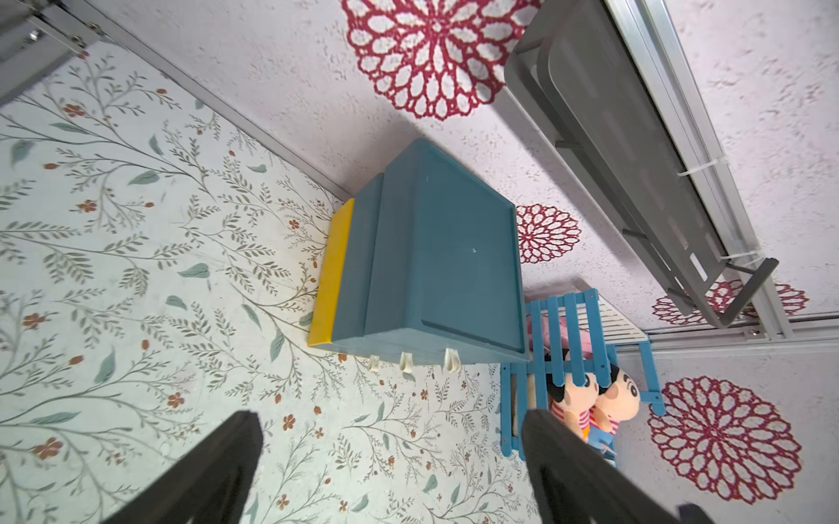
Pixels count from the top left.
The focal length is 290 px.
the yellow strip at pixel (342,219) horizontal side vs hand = left
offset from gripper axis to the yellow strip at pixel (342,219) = 8.5 centimetres to the left / 6.0 centimetres down
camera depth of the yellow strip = 44.0 centimetres
